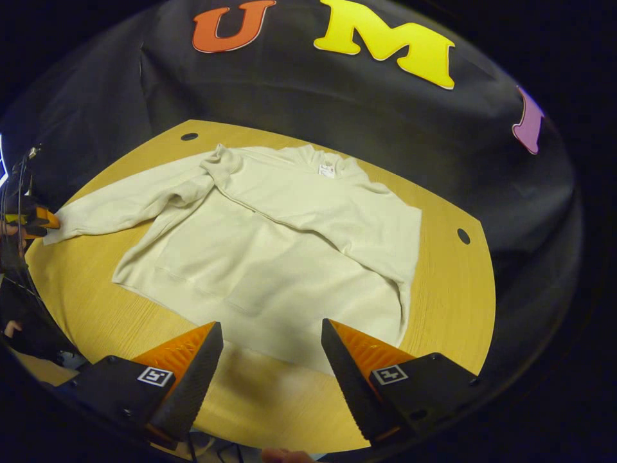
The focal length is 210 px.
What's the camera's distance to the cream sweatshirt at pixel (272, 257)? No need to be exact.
roughly 11 inches
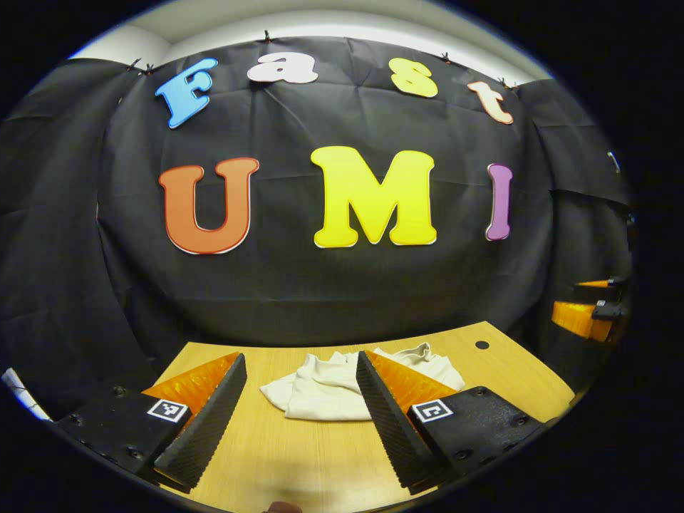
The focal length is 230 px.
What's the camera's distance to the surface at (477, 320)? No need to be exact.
roughly 30 inches
